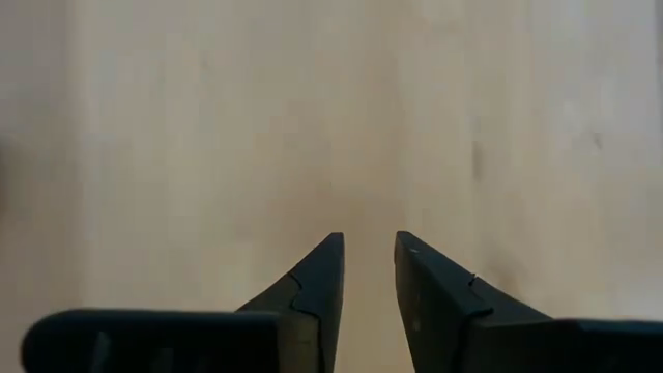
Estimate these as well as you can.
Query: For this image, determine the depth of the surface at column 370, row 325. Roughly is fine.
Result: 21 centimetres
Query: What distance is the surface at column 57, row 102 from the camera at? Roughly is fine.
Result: 19 centimetres
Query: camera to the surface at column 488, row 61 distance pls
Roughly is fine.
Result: 22 centimetres
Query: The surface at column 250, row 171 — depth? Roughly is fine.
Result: 20 centimetres
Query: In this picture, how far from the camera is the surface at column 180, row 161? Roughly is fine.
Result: 20 centimetres
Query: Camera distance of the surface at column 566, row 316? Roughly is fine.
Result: 22 centimetres
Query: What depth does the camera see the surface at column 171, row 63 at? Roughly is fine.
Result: 20 centimetres
